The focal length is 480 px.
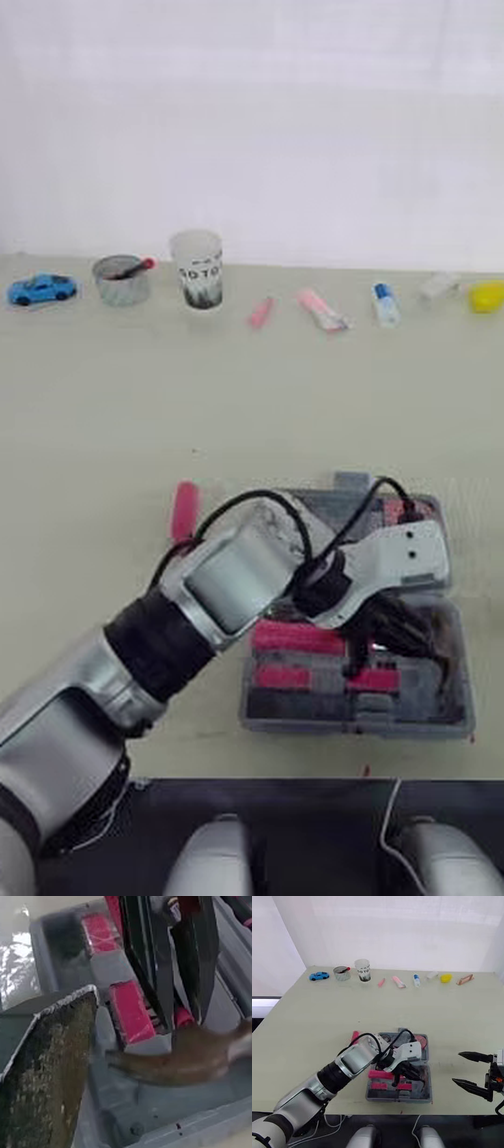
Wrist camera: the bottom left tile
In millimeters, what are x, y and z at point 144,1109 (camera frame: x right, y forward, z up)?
(10, 243, -43)

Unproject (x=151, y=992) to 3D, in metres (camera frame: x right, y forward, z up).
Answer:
(0.012, 0.219, 0.014)

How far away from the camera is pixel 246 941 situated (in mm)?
292

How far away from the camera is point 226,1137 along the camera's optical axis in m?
0.231

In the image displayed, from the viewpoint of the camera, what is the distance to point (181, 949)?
0.231 meters

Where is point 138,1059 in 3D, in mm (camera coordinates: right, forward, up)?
(7, 232, -17)

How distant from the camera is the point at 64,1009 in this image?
8.8 cm

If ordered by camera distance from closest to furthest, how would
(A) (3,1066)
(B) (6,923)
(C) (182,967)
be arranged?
(A) (3,1066) < (C) (182,967) < (B) (6,923)

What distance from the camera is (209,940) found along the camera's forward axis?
21.9cm

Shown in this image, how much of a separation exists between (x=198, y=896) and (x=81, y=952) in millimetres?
128

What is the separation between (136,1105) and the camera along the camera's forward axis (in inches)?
9.66

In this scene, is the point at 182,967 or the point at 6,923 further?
the point at 6,923

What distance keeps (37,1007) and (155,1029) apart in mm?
188

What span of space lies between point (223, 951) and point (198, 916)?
0.261ft

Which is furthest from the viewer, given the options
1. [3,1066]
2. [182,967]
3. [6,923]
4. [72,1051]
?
[6,923]

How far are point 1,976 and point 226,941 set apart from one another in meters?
0.158

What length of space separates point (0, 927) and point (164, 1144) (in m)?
0.239

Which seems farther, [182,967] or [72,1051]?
[182,967]

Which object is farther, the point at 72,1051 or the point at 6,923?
the point at 6,923

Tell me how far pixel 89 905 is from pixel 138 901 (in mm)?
140

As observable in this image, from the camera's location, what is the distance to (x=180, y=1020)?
0.231 m

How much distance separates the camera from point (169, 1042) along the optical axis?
0.837 ft

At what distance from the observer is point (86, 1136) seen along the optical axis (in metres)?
0.230
